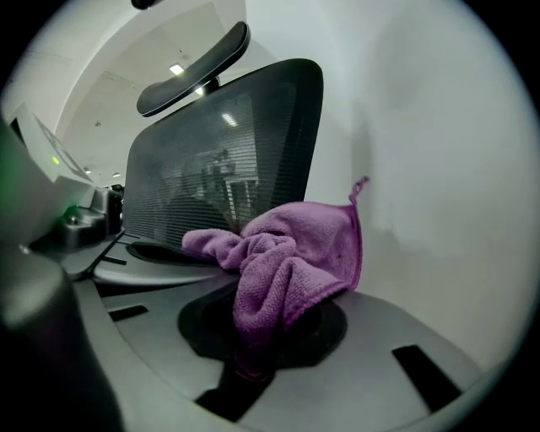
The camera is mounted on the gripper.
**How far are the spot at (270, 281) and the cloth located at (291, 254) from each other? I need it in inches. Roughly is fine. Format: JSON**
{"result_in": 1}

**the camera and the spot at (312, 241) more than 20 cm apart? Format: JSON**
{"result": false}

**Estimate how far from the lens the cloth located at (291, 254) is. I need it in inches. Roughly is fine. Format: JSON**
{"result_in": 3}

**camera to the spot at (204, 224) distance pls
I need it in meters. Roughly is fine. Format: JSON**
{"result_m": 0.16}

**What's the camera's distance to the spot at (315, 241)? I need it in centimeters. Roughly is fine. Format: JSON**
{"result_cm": 10}

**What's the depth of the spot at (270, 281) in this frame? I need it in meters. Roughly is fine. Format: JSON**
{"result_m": 0.07}

